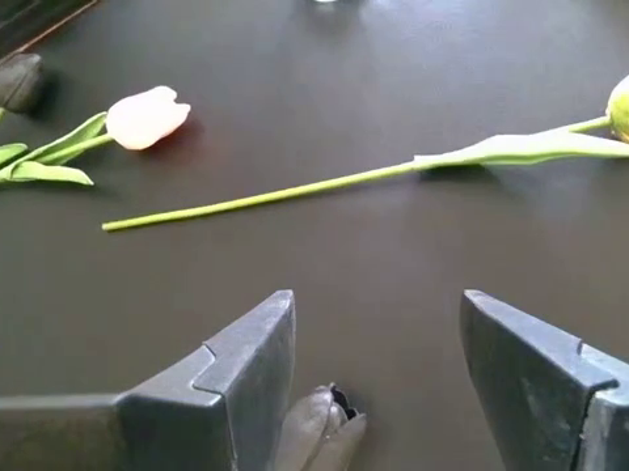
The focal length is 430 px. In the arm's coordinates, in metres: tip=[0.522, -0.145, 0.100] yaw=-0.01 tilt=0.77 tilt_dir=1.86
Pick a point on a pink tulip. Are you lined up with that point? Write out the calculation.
Pink tulip: pixel (147, 115)
Spot straight below the gripper: (424, 350)
Gap right in the image ≈ -0.154 m
Gap up in the image ≈ 0.137 m
Image right, in the arm's axes = (cos(yaw), sin(yaw)) = (cos(-0.01), sin(-0.01)) = (1.000, -0.010)
Image up, in the arm's axes = (-sin(yaw), cos(yaw)) = (0.010, 1.000)
Move = gap right · image right + gap up · image up = -0.154 · (1.000, -0.010) + 0.137 · (0.010, 1.000) = (-0.153, 0.139) m
New position = tip + move = (0.522, -0.145) + (-0.153, 0.139) = (0.369, -0.006) m
Distance to move = √((-0.153)² + 0.139²) = 0.207 m
Lined up (within 0.02 m)? 0.207 ≥ 0.02, so no
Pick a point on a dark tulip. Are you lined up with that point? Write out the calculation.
Dark tulip: pixel (13, 83)
Spot straight below the gripper: (424, 350)
Gap right in the image ≈ -0.269 m
Gap up in the image ≈ 0.183 m
Image right, in the arm's axes = (cos(yaw), sin(yaw)) = (cos(-0.01), sin(-0.01)) = (1.000, -0.010)
Image up, in the arm's axes = (-sin(yaw), cos(yaw)) = (0.010, 1.000)
Move = gap right · image right + gap up · image up = -0.269 · (1.000, -0.010) + 0.183 · (0.010, 1.000) = (-0.267, 0.186) m
New position = tip + move = (0.522, -0.145) + (-0.267, 0.186) = (0.255, 0.041) m
Distance to move = √((-0.267)² + 0.186²) = 0.325 m
Lined up (within 0.02 m)? 0.325 ≥ 0.02, so no
